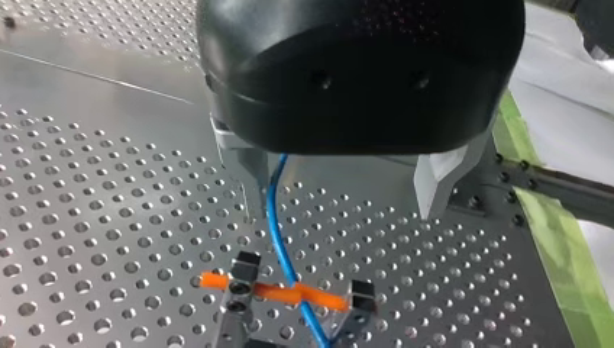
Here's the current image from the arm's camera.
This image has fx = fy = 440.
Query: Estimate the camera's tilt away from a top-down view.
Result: ~50°
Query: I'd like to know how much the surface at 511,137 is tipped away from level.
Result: ~1°
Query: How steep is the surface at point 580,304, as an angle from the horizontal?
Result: ~2°
